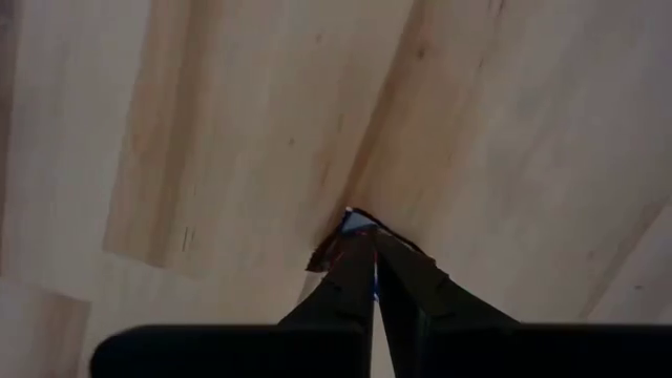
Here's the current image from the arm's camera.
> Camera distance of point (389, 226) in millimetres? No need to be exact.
151 mm
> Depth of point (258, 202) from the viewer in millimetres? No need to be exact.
147 mm
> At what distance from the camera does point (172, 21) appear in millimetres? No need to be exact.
126 mm
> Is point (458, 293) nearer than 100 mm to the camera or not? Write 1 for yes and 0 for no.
1
